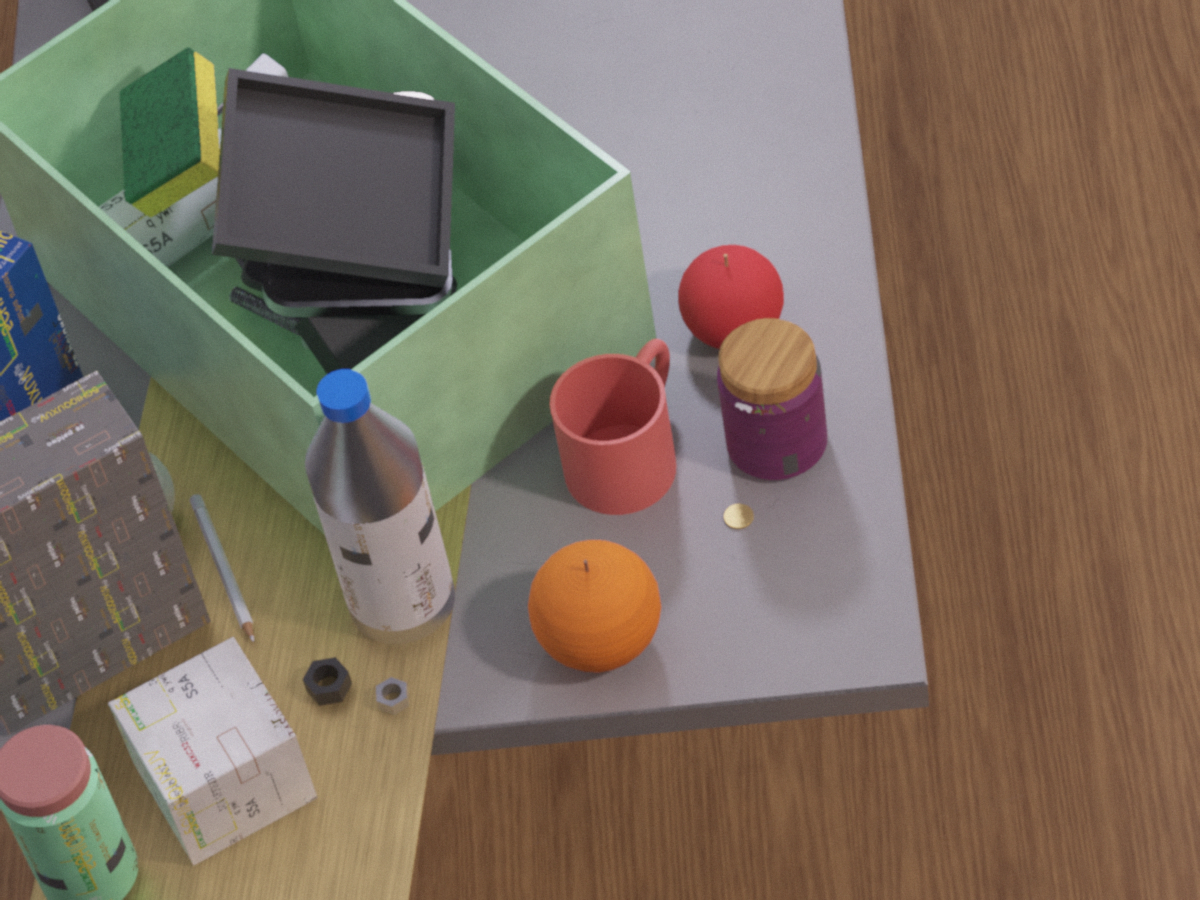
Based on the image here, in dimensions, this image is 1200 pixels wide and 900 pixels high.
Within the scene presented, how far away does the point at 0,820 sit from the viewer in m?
2.908

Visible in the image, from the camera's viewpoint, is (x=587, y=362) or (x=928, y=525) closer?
(x=587, y=362)

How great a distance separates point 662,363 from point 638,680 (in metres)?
0.226

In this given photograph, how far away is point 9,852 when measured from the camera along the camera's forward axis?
288.6 cm

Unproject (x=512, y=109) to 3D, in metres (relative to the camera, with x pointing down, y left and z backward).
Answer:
(-0.223, 0.057, -2.131)

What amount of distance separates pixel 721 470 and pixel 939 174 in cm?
119.2

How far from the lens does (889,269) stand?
125.19 inches

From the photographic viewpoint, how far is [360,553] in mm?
1987

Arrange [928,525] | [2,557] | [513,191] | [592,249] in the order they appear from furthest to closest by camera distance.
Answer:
1. [928,525]
2. [513,191]
3. [592,249]
4. [2,557]

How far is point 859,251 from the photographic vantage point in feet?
7.288

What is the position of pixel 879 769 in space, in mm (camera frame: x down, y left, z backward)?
(279, -244, -2836)

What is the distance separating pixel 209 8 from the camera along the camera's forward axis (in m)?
2.270

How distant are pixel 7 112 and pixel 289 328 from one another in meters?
0.239

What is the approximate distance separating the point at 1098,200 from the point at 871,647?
1277mm

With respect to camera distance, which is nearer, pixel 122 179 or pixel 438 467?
pixel 438 467

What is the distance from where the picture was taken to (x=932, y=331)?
10.257 ft

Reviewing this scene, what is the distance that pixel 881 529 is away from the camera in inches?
81.80
